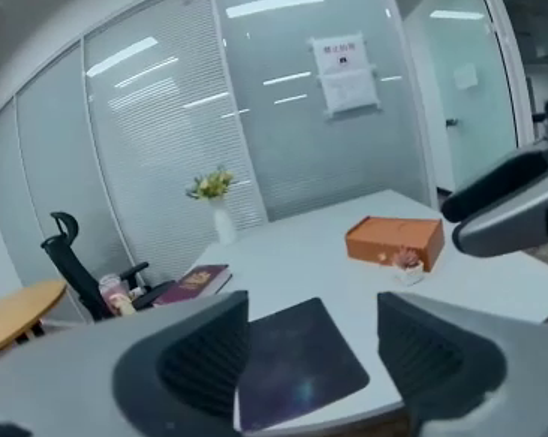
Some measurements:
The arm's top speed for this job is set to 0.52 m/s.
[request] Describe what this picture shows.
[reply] A tilted view from a gripper camera shows a white table with several objects on it in an office with glass partitions.
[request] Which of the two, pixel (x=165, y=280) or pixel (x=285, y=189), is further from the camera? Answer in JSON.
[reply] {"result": "pixel (x=165, y=280)"}
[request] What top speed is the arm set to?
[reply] The arm's top speed is set to 0.52 m/s.
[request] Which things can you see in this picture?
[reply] There is a white table, a vase of flowers, a brown box, a small potted plant, a dark red book, a dark flat panel, an office chair, a wooden table, glass walls with paper on them, and parts of a gripper.
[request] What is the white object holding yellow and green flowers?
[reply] A vase.
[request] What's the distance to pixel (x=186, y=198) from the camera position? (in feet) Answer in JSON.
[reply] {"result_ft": 5}
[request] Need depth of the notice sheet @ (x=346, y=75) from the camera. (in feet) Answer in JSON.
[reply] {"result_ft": 4}
